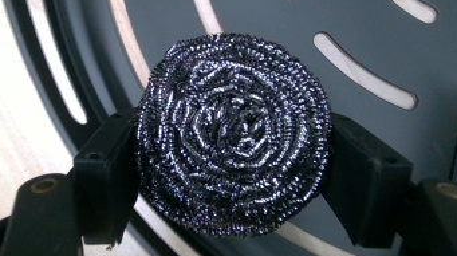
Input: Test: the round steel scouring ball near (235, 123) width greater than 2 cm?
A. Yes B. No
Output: A
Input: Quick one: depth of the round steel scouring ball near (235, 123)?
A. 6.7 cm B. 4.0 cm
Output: A
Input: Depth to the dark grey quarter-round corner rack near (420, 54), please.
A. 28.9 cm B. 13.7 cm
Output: B
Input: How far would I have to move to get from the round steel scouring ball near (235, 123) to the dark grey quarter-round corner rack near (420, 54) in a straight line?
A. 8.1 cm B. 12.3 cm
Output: B
